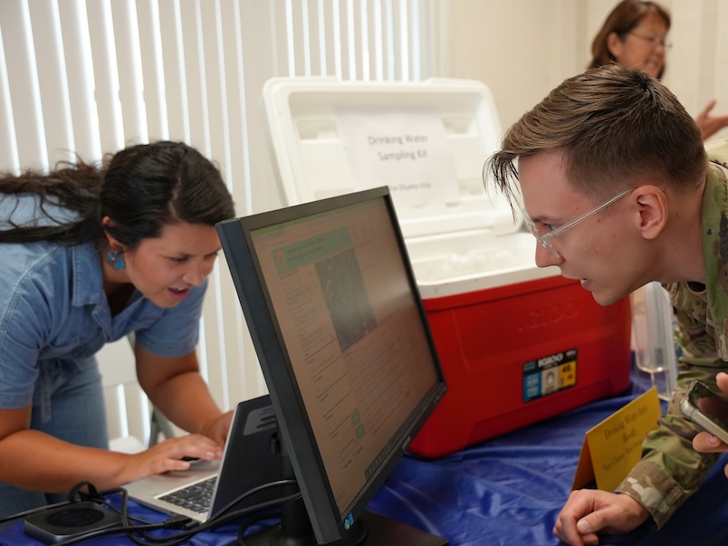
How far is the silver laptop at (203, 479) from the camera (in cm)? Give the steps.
Edge pixels: (127, 493), (282, 442)
True span ≈ 19.8 cm
Span in the image = √((282 − 127)² + (493 − 442)²) = 163 px
Focal length ≈ 780 px
Distance = focal length × true span ÷ span in the image = 780 × 19.8 ÷ 163 = 94.7 cm
